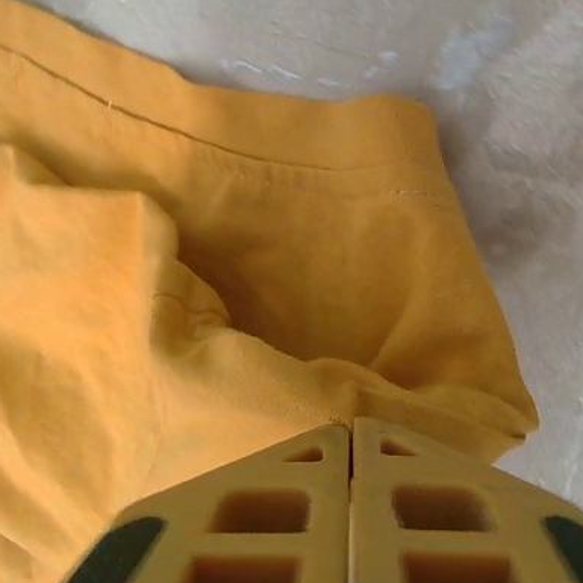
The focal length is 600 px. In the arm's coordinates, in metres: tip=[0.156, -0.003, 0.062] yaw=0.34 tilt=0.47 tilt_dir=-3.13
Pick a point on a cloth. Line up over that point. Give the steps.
Cloth: pixel (97, 330)
Going straight down, the gripper lands at: (409, 377)
Gap right in the picture ≈ -0.107 m
Gap up in the picture ≈ -0.023 m (measured in the arm's xy plane; from this camera angle, the point appears above the landing spot)
Picture right, in the arm's axes = (cos(yaw), sin(yaw)) = (cos(0.34), sin(0.34)) = (0.943, 0.333)
Picture up, in the arm's axes = (-sin(yaw), cos(yaw)) = (-0.333, 0.943)
Move = gap right * picture right + gap up * picture up = -0.107 * (0.943, 0.333) + (-0.023) * (-0.333, 0.943) = (-0.093, -0.057) m
Target = tip + move = (0.156, -0.003) + (-0.093, -0.057) = (0.063, -0.060) m
Length of the move = sqrt((-0.093)^2 + (-0.057)^2) = 0.109 m
Lined up to begin with (within 0.02 m)? 0.109 >= 0.02, so no
